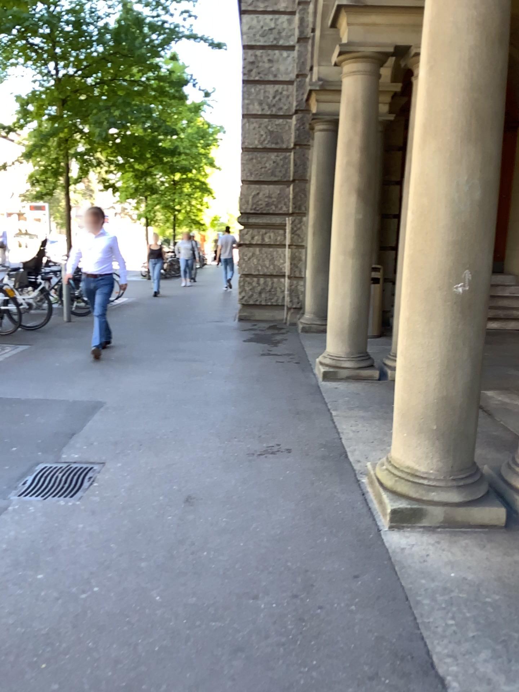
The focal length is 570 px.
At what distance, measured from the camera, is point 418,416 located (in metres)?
2.83

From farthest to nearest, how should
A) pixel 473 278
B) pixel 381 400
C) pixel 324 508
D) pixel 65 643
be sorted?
pixel 381 400
pixel 324 508
pixel 473 278
pixel 65 643

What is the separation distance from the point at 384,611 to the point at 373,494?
846 mm

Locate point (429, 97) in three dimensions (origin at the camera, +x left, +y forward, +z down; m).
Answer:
(-0.77, 2.59, -1.13)

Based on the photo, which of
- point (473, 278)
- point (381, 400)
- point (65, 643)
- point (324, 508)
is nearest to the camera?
point (65, 643)

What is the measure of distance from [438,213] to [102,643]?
228cm

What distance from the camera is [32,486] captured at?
328 centimetres

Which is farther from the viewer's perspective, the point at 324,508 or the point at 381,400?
the point at 381,400

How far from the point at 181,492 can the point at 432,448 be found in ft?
4.62

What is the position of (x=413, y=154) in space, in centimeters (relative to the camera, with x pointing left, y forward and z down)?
(-73, 269, -90)

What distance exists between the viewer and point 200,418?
453 centimetres

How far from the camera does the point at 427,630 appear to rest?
6.77 ft

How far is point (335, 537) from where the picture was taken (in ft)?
8.86

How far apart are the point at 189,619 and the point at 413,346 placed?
1590 millimetres

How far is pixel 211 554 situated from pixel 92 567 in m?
0.52

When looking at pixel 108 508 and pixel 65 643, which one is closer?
pixel 65 643

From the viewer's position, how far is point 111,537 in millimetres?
2730

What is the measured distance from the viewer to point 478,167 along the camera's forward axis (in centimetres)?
258

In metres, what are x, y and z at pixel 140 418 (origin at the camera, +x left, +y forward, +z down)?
(0.96, 4.55, 0.60)

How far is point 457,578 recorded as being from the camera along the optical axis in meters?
2.37

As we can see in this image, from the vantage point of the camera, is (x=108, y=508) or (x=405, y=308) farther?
(x=108, y=508)

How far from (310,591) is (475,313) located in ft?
4.83

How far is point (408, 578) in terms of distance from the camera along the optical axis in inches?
93.5
